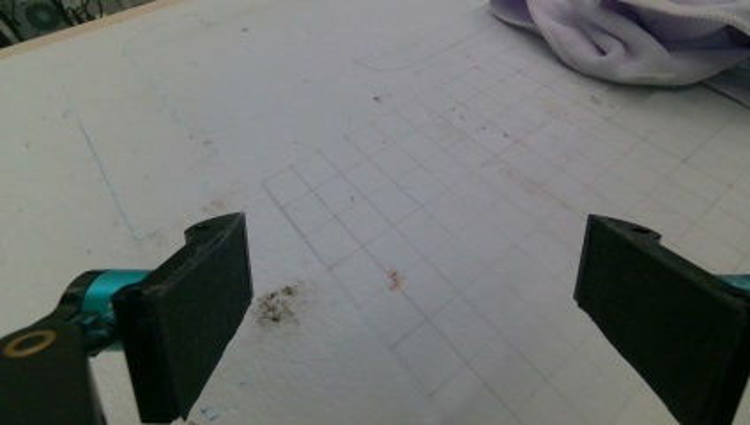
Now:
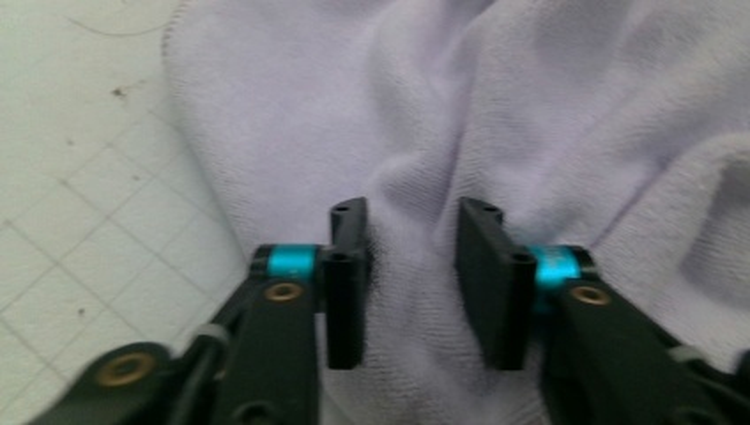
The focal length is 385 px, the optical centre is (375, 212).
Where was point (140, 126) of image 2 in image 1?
[387, 118]
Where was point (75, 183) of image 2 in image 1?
[351, 139]
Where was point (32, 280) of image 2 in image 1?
[328, 179]
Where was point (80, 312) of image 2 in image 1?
[350, 199]
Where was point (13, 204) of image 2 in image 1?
[320, 143]
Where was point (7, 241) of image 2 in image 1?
[317, 160]
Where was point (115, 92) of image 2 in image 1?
[375, 99]
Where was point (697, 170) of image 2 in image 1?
out of view
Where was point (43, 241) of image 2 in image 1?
[334, 163]
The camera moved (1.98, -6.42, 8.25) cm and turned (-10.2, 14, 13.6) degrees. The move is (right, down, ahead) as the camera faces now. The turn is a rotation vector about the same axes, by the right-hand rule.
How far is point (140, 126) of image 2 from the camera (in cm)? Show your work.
Match in image 1: (387, 118)
Lens distortion: small
With the camera's turn undone = (387, 118) rotated by (10.2, -14, -13.6) degrees = (256, 49)
Parallax in x = 256 - 140 = 116 px
Pixels from centre = 256 - 375 = -119 px
Depth = (focal length * move right - pixels from centre * move ahead) / parallax = (385 * 1.98 - (-119) * 8.25) / 116 = (762.3 - (-981.75)) / 116 = 1744.05 / 116 = 15.0 cm
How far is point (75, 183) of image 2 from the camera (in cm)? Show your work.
Match in image 1: (351, 139)
Lens distortion: small
With the camera's turn undone = (351, 139) rotated by (10.2, -14, -13.6) degrees = (222, 80)
Parallax in x = 222 - 75 = 147 px
Pixels from centre = 222 - 375 = -153 px
Depth = (focal length * move right - pixels from centre * move ahead) / parallax = (385 * 1.98 - (-153) * 8.25) / 147 = (762.3 - (-1262.25)) / 147 = 2024.55 / 147 = 13.8 cm
